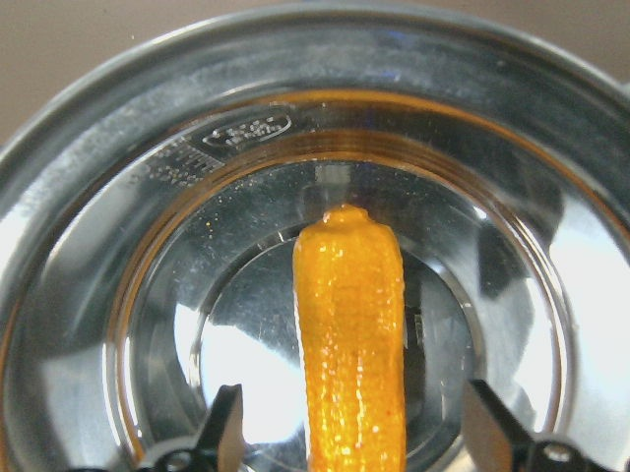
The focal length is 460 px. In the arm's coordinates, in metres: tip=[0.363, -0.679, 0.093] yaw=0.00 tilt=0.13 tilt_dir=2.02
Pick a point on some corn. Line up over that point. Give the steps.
Corn: at (349, 335)
Spot straight below the gripper: (350, 382)
Error right in the image: about 0.000 m
Error up in the image: about 0.019 m
Image right, in the arm's axes = (cos(yaw), sin(yaw)) = (cos(0.00), sin(0.00)) = (1.000, 0.000)
Image up, in the arm's axes = (-sin(yaw), cos(yaw)) = (0.000, 1.000)
Move = error right * image right + error up * image up = 0.000 * (1.000, 0.000) + 0.019 * (0.000, 1.000) = (0.000, 0.019) m
New position = tip + move = (0.363, -0.679) + (0.000, 0.019) = (0.363, -0.660) m
Length of the move = sqrt(0.000^2 + 0.019^2) = 0.019 m
Already lined up (within 0.02 m)? 0.019 < 0.02, so yes
